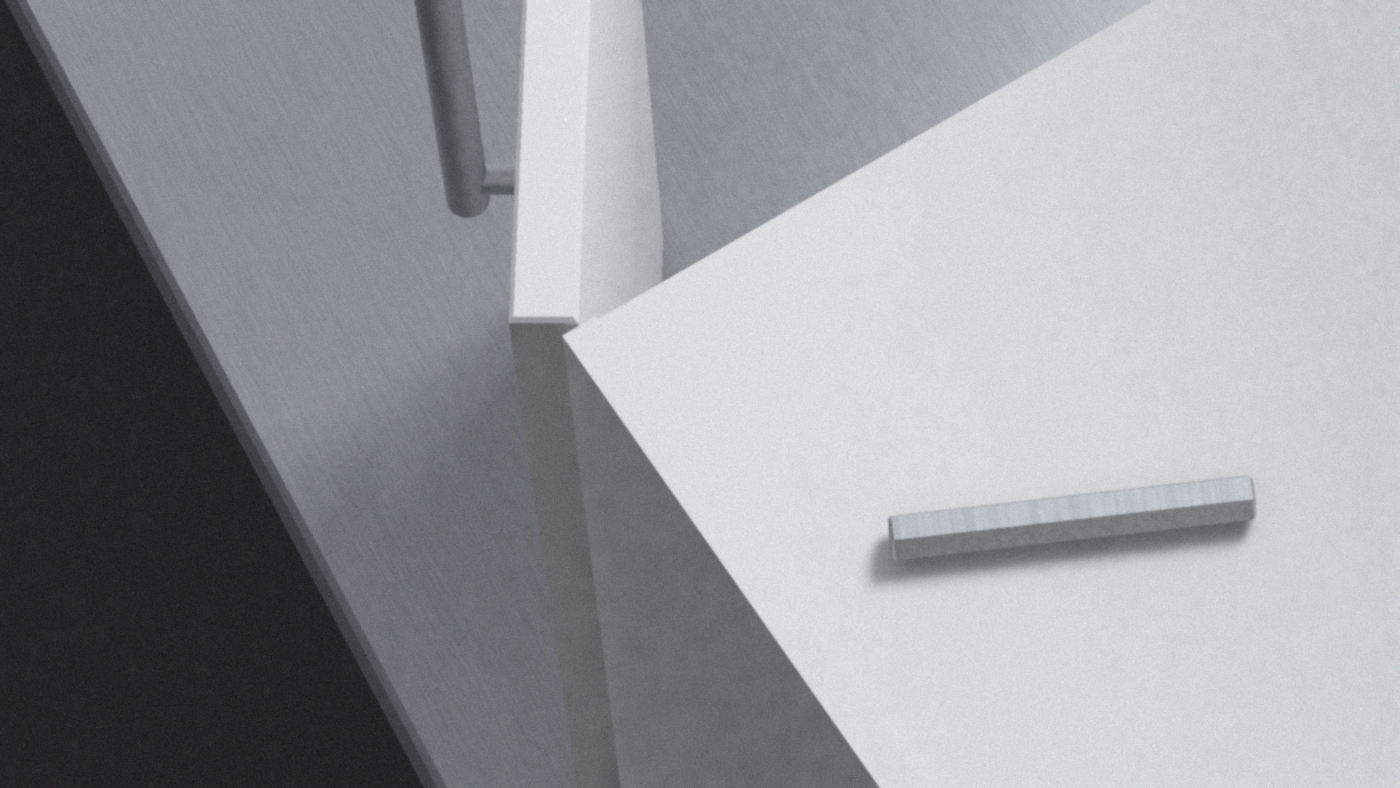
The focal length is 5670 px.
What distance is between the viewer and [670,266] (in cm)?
147.1

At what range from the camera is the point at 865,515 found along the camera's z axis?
1.114 metres

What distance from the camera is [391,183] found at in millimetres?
1485

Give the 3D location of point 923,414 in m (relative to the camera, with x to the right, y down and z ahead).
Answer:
(0.044, 0.004, 1.124)

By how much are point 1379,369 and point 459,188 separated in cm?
32.2

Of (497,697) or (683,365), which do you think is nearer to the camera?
(683,365)

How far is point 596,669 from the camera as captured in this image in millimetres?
1290

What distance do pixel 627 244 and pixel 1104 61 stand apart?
18.3cm

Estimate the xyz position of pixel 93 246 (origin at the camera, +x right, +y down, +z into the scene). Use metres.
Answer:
(-0.234, -0.057, 2.190)

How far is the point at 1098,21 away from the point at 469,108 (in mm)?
223

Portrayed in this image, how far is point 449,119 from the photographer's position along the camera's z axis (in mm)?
1348

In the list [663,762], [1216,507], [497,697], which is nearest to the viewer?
[1216,507]

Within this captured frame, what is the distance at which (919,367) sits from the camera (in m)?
1.128

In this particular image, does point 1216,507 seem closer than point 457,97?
Yes

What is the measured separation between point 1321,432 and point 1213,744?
7.1 cm

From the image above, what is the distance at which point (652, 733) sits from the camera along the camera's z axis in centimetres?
127.0

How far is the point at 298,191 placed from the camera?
1.485 metres

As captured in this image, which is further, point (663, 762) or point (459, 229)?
point (459, 229)

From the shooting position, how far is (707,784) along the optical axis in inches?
48.92

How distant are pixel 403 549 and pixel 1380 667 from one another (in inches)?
15.73

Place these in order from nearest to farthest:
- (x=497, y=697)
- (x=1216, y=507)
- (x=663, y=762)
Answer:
(x=1216, y=507) → (x=663, y=762) → (x=497, y=697)

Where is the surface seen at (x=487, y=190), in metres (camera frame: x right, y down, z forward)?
(-0.052, -0.050, 1.382)

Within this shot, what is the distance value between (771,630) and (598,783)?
9.99 inches
